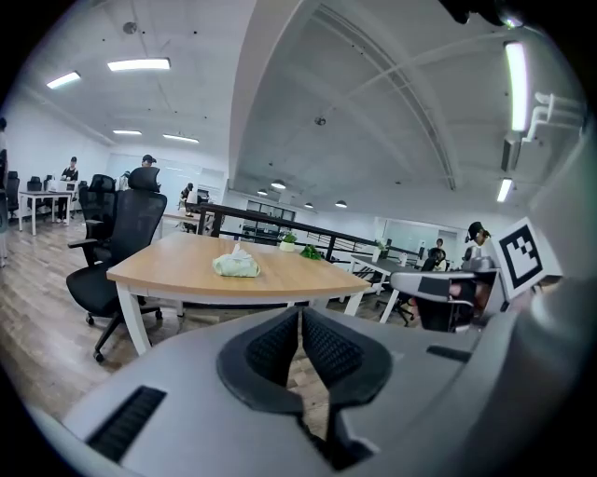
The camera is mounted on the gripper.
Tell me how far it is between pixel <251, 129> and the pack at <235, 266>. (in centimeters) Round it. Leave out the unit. 411
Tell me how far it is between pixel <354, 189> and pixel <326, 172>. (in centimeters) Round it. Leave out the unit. 169
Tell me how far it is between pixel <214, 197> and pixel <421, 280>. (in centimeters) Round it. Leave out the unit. 622
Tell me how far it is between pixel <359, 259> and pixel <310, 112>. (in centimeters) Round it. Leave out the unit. 310
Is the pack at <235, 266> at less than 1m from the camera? yes
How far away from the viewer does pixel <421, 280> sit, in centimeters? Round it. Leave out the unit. 13
